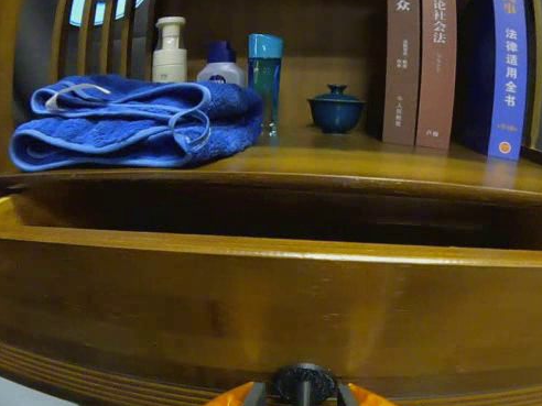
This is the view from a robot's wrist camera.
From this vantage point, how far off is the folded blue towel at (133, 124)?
234 millimetres.
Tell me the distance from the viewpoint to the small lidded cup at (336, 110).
417 millimetres.
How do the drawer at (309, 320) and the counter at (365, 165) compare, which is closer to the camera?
The drawer.
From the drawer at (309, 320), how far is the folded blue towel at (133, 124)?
189 millimetres.
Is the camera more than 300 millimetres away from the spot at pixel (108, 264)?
No.
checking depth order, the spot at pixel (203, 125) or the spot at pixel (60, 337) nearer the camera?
The spot at pixel (60, 337).
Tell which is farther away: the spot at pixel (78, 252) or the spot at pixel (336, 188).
The spot at pixel (336, 188).
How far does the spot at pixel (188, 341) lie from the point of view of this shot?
144 millimetres.
